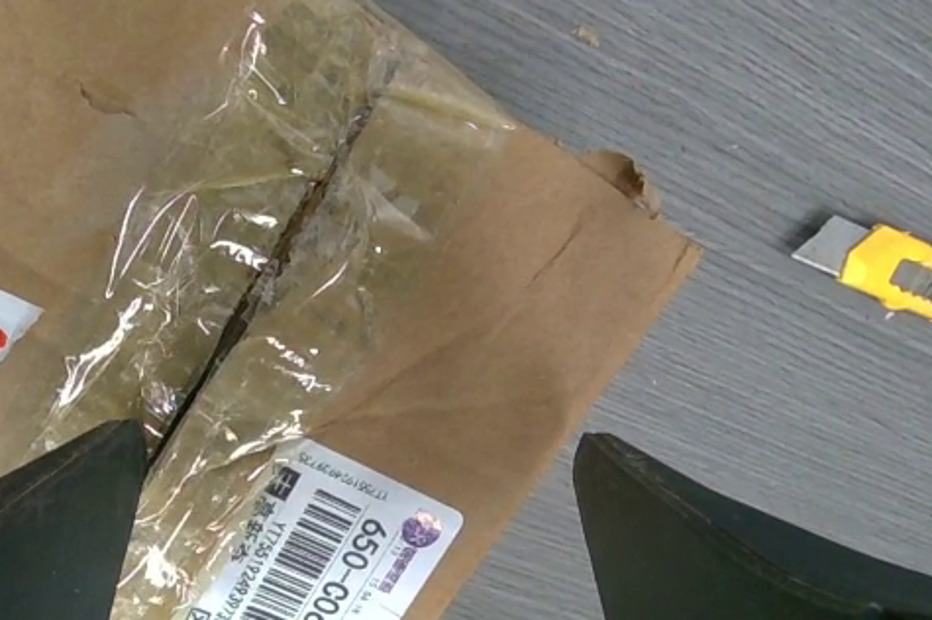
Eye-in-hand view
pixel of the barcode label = (297, 603)
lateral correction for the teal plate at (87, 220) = not visible
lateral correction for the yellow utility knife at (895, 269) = right
